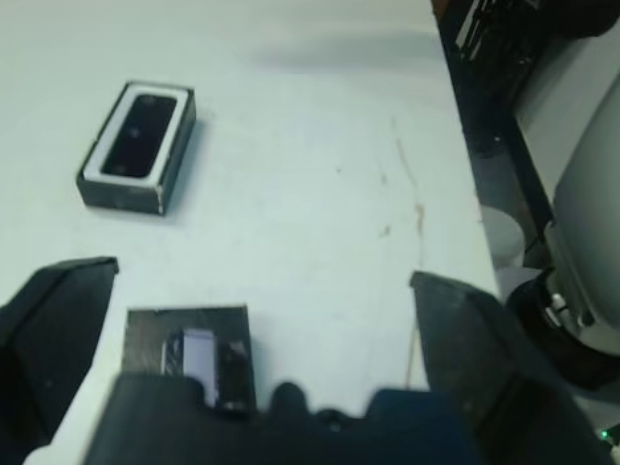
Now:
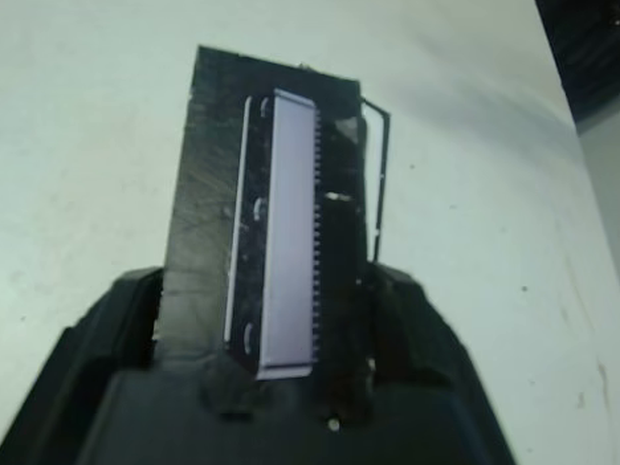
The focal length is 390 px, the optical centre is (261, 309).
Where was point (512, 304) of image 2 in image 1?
[325, 181]
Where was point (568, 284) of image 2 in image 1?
[393, 156]
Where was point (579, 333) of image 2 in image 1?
[397, 188]
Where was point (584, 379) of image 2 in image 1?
[397, 218]
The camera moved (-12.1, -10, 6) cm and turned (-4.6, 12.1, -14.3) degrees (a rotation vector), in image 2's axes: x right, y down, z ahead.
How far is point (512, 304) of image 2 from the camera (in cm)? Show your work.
In image 1: (325, 181)
Lens distortion: small
Corrected for the turn = (325, 181) rotated by (4.6, -12.1, 14.3) degrees = (277, 159)
Parallax in x = 277 − 512 = -235 px
Pixels from centre = 277 − 261 = 16 px
Depth = (focal length × move right − pixels from centre × move ahead) ÷ parallax = (390 × (-12.1) − 16 × 6) ÷ (-235) = (-4719 − 96) ÷ (-235) = -4815 ÷ (-235) = 20.5 cm
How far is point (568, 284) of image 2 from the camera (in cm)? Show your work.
In image 1: (393, 156)
Lens distortion: small
Corrected for the turn = (393, 156) rotated by (4.6, -12.1, 14.3) degrees = (345, 156)
Parallax in x = 345 − 568 = -223 px
Pixels from centre = 345 − 261 = 84 px
Depth = (focal length × move right − pixels from centre × move ahead) ÷ parallax = (390 × (-12.1) − 84 × 6) ÷ (-223) = (-4719 − 504) ÷ (-223) = -5223 ÷ (-223) = 23.4 cm
